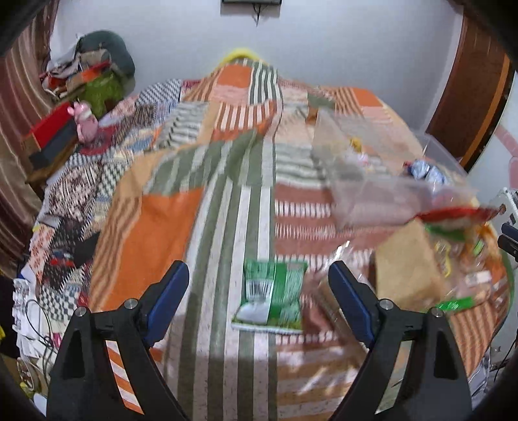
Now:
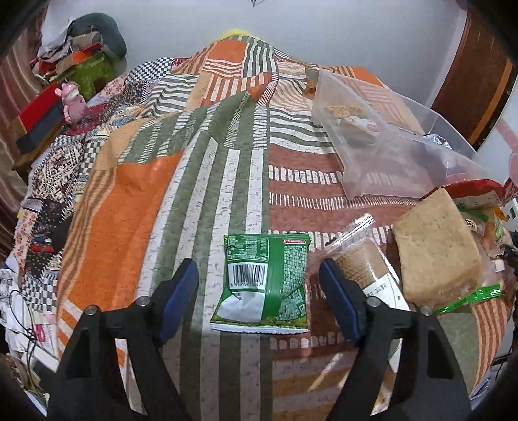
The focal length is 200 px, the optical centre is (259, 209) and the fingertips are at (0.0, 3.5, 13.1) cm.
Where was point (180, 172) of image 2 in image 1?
[204, 210]
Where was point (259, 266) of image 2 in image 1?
[267, 283]
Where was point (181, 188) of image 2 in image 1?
[207, 223]
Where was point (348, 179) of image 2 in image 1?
[339, 211]
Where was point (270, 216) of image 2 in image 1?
[276, 244]
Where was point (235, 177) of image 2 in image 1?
[248, 213]
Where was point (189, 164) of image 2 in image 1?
[211, 203]
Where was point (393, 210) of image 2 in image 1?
[377, 236]
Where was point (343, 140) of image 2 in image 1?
[337, 175]
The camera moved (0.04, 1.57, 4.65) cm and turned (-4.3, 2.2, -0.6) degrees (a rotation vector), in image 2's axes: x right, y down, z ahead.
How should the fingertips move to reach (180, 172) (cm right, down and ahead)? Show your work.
Match in image 1: (204, 210)
Lens distortion: too large to triangulate
Depth by eye ≈ 15.2 cm
Right of the camera ≈ -6.5 cm
Down from the camera ≈ -3.0 cm
From the fingertips = (right, down, depth) − fingertips = (-6.5, -3.0, 15.2) − (0.0, 3.5, 13.1) = (-6.5, -6.5, 2.1) cm
Between the fingers? no
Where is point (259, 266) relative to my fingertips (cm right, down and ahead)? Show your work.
Match in image 1: (267, 283)
Lens distortion: small
With the camera's turn undone = (267, 283) rotated by (4.3, -2.2, 0.6) degrees = (259, 266)
Shift in x = 259 − 259 = 0 px, too small to triangulate
Depth by eye ≈ 10.4 cm
Right of the camera = (x − centre x) × depth / focal length = (259 − 259) × 10.4 / 200 = 0.0 cm
Down from the camera = (y − centre y) × depth / focal length = (266 − 209) × 10.4 / 200 = 3.0 cm
From the fingertips = (right, down, depth) − fingertips = (0.0, 3.0, 10.4) − (0.0, 3.5, 13.1) = (0.0, -0.5, -2.7) cm
Between the fingers? maybe
